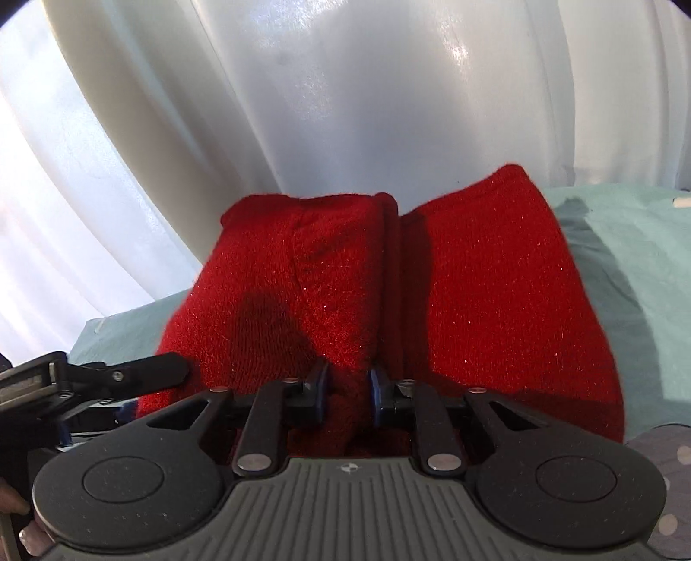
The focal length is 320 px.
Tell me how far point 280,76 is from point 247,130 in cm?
7.3

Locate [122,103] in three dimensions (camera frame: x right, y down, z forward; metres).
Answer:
(-0.259, -0.217, 0.248)

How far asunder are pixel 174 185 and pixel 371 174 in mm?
238

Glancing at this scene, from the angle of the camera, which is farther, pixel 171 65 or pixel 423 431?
pixel 171 65

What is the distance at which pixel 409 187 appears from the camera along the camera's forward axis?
348 millimetres

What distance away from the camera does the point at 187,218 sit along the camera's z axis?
36.9cm

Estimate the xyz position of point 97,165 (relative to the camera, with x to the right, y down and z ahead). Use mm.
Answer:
(-342, -175, 309)

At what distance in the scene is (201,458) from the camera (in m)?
0.054

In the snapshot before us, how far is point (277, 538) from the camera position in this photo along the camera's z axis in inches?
1.48

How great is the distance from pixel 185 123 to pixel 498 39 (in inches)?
13.23

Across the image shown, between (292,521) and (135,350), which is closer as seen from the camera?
(292,521)

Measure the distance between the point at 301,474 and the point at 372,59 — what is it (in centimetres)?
32.2

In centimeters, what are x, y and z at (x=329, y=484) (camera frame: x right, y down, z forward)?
(-0.4, 3.5, 5.1)

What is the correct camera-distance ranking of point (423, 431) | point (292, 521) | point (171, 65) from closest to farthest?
point (292, 521)
point (423, 431)
point (171, 65)

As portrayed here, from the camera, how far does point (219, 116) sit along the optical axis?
11.43 inches

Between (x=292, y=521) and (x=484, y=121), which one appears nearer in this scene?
(x=292, y=521)

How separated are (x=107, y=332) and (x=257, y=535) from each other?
0.642 m

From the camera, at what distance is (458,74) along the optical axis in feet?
0.801

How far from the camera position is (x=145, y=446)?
5.4 cm

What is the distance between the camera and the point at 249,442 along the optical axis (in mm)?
63

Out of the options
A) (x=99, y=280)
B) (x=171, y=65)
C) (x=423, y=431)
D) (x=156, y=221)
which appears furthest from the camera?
(x=99, y=280)

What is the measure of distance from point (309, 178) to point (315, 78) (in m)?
0.117

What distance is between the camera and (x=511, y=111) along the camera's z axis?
261 millimetres
